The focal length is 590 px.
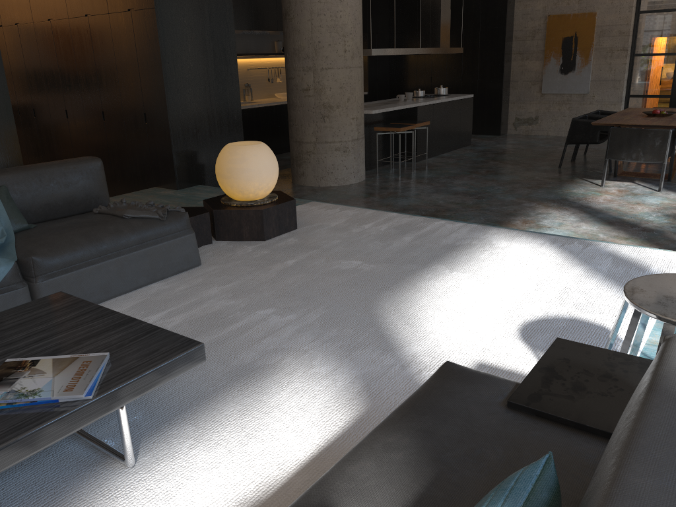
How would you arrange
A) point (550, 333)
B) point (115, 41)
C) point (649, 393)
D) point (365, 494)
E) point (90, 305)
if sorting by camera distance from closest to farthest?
1. point (649, 393)
2. point (365, 494)
3. point (90, 305)
4. point (550, 333)
5. point (115, 41)

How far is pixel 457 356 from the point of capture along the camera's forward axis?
247cm

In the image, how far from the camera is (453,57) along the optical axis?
41.3ft

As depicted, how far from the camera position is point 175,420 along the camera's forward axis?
82.3 inches

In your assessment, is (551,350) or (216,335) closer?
(551,350)

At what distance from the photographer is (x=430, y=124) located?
985cm

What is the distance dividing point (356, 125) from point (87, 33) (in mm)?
3484

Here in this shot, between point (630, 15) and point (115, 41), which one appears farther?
point (630, 15)

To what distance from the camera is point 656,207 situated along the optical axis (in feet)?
21.1

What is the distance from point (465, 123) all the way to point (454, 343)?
904 cm

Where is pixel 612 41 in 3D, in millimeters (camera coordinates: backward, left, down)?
(-11100, -5201, -4012)

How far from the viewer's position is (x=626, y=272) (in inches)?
131

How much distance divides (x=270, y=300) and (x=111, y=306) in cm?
84

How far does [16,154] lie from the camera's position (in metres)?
4.58

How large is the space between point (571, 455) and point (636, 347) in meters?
1.05

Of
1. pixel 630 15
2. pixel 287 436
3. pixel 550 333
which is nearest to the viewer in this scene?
pixel 287 436

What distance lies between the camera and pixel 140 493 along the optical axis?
174cm

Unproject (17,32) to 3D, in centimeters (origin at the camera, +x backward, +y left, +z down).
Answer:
(-691, 379, -262)

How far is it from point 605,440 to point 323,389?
44.8 inches

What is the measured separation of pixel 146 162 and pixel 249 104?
4.59 metres

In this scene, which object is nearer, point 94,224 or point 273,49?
point 94,224

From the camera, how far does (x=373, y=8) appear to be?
500 inches

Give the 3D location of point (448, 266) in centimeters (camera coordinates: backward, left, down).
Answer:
(-352, -67, 8)
